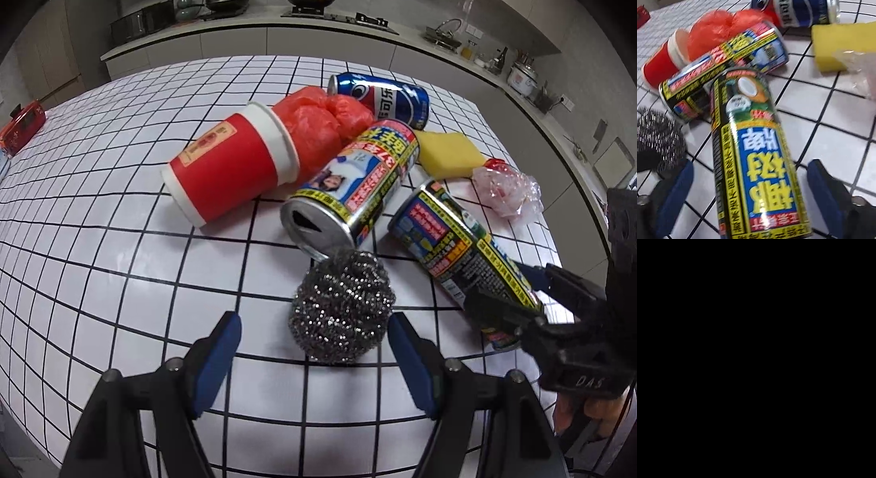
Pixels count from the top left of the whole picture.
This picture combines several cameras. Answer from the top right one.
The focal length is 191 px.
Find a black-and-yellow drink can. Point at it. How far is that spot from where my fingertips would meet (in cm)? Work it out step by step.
Where the fingertips would meet: at (749, 164), depth: about 12.9 cm
Black-and-yellow drink can: at (754, 162), depth: about 9.1 cm
Ahead = object depth - fingertip depth = 9.1 - 12.9 = -3.8 cm
Right of the fingertips: about 0.2 cm
Down from the fingertips: about -1.2 cm
Distance = sqrt(ahead^2 + right^2 + down^2) = sqrt((-3.8)^2 + 0.2^2 + (-1.2)^2) = 4.0 cm
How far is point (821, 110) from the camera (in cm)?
15.2
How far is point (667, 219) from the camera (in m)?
0.072
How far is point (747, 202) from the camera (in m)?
0.080
